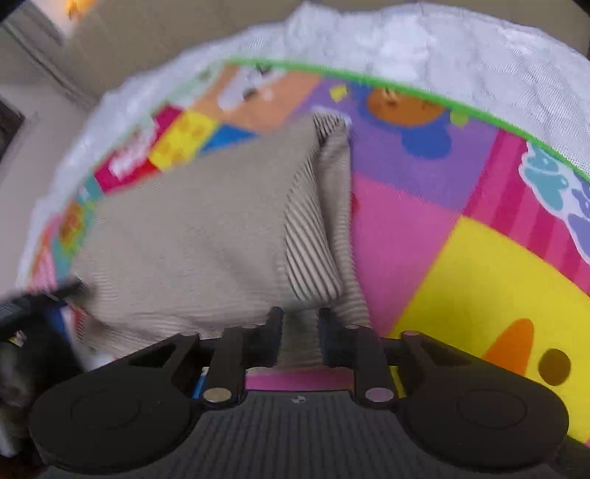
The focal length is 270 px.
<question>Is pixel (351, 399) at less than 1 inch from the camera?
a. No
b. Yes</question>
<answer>a</answer>
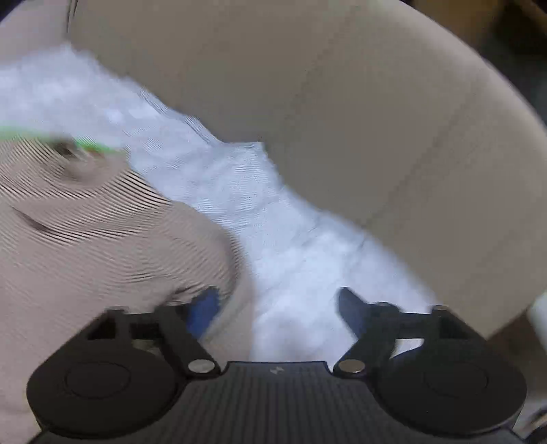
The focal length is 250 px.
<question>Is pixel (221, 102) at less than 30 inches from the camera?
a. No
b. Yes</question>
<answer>b</answer>
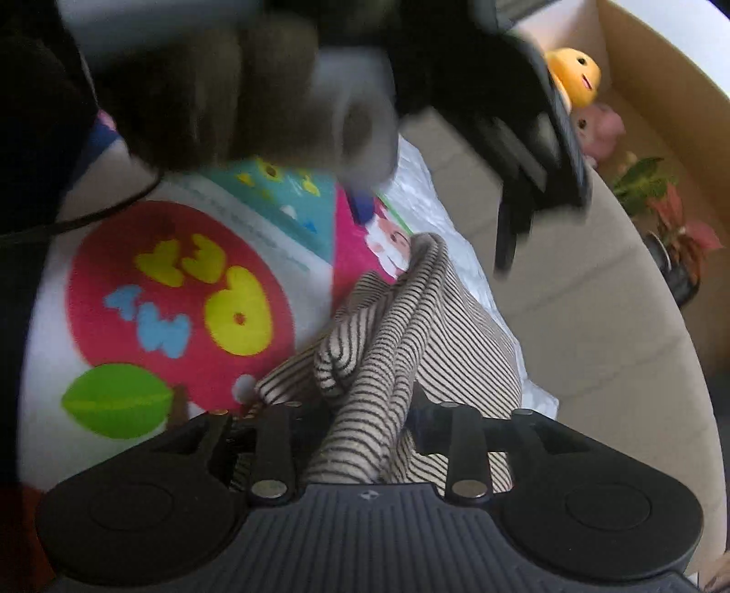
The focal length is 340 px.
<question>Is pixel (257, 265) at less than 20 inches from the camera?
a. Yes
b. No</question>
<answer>a</answer>
